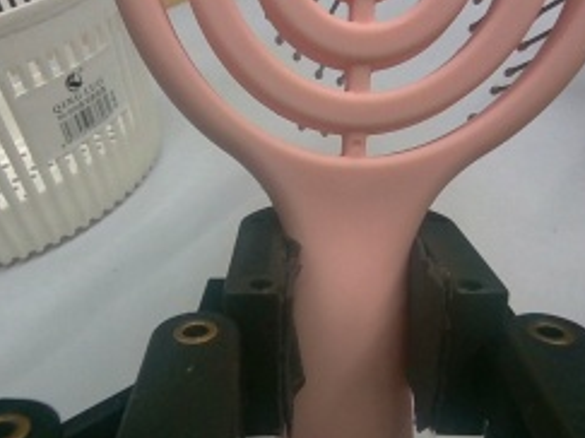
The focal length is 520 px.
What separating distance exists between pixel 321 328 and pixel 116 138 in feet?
0.600

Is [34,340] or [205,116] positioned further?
[34,340]

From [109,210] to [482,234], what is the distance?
0.576ft

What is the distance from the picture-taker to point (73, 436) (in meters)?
0.063

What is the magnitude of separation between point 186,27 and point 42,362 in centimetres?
32.4

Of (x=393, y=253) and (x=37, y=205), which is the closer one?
(x=393, y=253)

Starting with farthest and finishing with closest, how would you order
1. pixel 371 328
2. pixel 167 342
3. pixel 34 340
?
pixel 34 340, pixel 371 328, pixel 167 342

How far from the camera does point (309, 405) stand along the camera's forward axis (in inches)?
3.54

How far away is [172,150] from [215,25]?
0.754 ft

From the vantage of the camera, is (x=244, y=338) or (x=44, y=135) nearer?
(x=244, y=338)

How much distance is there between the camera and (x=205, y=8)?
0.072 m

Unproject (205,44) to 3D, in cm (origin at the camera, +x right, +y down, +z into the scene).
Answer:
(-6.7, -13.5, 41.0)

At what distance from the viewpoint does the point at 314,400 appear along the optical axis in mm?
90

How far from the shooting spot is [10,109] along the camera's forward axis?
19.4 cm

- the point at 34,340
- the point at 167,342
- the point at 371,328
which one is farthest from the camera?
the point at 34,340

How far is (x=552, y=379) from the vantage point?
2.39 inches

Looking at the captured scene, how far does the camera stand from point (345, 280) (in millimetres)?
88

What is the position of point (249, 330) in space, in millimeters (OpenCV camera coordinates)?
(-6, 16, 74)

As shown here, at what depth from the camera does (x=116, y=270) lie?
0.225m

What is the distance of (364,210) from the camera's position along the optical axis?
8.5cm

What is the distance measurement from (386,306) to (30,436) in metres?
0.056

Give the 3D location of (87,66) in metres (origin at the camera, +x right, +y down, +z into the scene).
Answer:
(-0.082, -0.061, 0.212)

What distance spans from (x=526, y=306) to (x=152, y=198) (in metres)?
0.177
